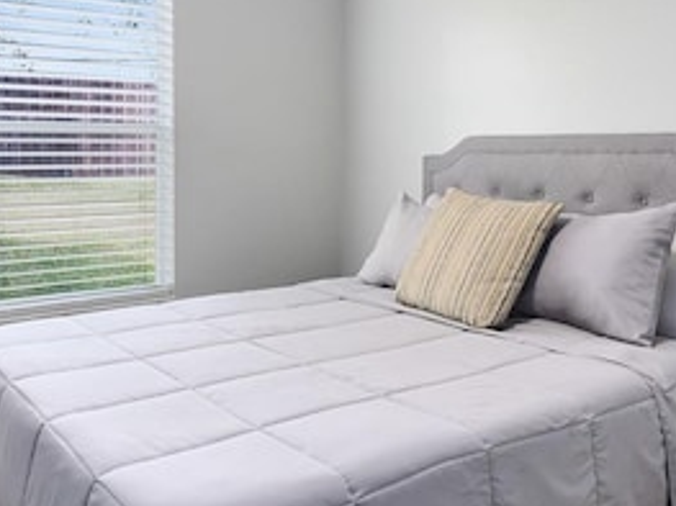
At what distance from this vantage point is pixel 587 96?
304 cm

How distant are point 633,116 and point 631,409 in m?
1.34

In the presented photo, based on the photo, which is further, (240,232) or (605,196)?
(240,232)

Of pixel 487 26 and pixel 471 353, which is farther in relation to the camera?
pixel 487 26

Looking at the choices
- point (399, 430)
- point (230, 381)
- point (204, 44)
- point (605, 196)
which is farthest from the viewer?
point (204, 44)

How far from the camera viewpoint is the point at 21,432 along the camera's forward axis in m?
1.77

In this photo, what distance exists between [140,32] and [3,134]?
2.61 ft

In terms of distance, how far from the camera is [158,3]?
11.7 feet

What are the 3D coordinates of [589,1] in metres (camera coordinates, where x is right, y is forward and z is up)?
(1.00, 2.99, 1.01)

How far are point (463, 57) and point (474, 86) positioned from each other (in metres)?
0.15

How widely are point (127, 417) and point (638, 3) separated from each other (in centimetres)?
233

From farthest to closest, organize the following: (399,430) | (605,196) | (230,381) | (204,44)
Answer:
1. (204,44)
2. (605,196)
3. (230,381)
4. (399,430)

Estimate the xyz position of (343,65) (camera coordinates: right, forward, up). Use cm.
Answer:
(3, 425, 107)

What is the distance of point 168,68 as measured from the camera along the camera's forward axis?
3631 mm

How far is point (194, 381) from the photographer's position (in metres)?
1.95

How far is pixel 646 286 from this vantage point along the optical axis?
239 centimetres

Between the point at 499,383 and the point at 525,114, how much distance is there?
167 cm

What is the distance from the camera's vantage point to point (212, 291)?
3909 millimetres

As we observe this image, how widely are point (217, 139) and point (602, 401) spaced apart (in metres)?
2.45

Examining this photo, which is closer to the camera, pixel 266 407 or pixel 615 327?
pixel 266 407

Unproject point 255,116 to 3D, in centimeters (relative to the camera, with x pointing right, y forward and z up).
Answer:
(-43, 394, 72)

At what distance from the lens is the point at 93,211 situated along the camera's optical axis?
141 inches

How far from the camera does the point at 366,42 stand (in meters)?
4.09
